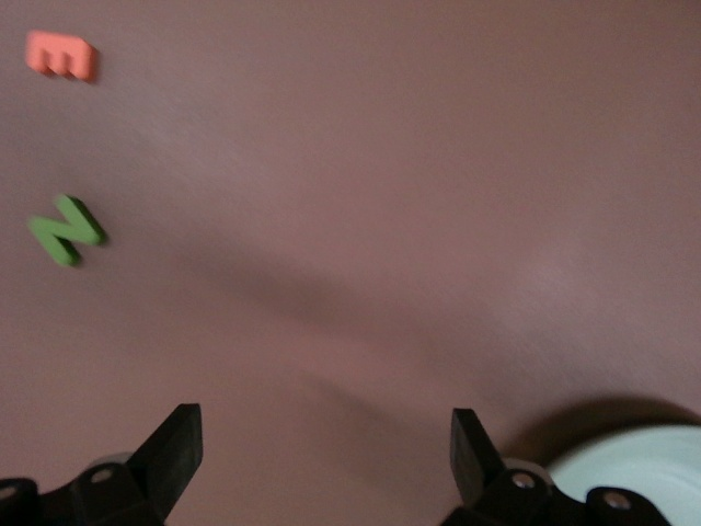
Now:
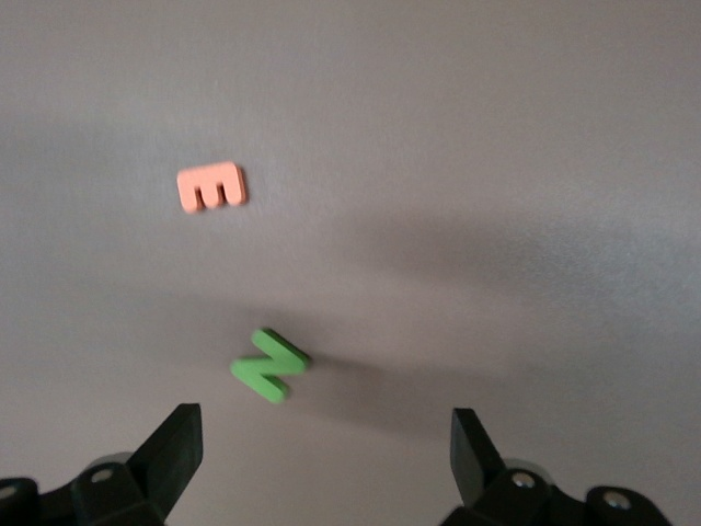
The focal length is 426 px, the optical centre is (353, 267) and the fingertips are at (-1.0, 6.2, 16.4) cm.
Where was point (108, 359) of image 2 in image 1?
out of view
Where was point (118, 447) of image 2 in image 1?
out of view
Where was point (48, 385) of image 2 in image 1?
out of view
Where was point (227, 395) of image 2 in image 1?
[13, 244]
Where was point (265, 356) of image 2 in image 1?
[63, 220]
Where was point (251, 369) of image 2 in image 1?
[46, 228]
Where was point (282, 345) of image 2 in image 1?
[82, 214]
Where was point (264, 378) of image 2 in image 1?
[56, 239]
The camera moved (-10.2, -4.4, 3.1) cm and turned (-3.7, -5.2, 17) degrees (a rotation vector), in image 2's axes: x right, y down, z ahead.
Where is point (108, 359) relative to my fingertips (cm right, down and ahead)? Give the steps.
Same point in image 1: out of view, so can't triangulate
Estimated depth ≈ 23.4 cm
Right of the camera = (x − centre x) × depth ÷ focal length = (108 − 353) × 23.4 ÷ 426 = -13.5 cm
Down from the camera = (y − centre y) × depth ÷ focal length = (359 − 267) × 23.4 ÷ 426 = 5.1 cm
From the fingertips = (right, down, depth) − fingertips = (-13.5, 5.1, 23.4) − (-1.0, 6.2, 16.4) = (-12.5, -1.1, 7.0) cm
Would the fingertips close on that exact spot? no
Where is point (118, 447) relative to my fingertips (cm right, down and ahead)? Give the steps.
Same point in image 1: out of view, so can't triangulate
Estimated depth ≈ 24.0 cm
Right of the camera ≈ -13.4 cm
Down from the camera ≈ 10.3 cm
From the fingertips = (right, down, depth) − fingertips = (-13.4, 10.3, 24.0) − (-1.0, 6.2, 16.4) = (-12.4, 4.1, 7.6) cm
Would the fingertips close on that exact spot? no
